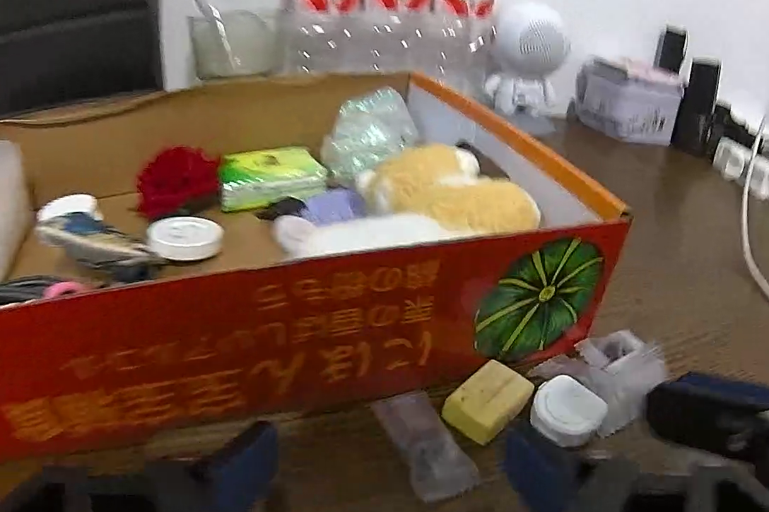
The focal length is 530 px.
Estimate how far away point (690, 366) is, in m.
0.23
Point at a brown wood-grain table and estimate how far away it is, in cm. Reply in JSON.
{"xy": [676, 251], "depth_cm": 32.3}
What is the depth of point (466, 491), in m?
0.17
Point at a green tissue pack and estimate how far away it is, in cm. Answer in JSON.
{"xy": [271, 179], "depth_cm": 30.6}
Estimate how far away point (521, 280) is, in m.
0.18
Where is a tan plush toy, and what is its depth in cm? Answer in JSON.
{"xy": [450, 194], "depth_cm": 21.8}
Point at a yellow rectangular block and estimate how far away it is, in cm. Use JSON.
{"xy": [486, 402], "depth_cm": 18.7}
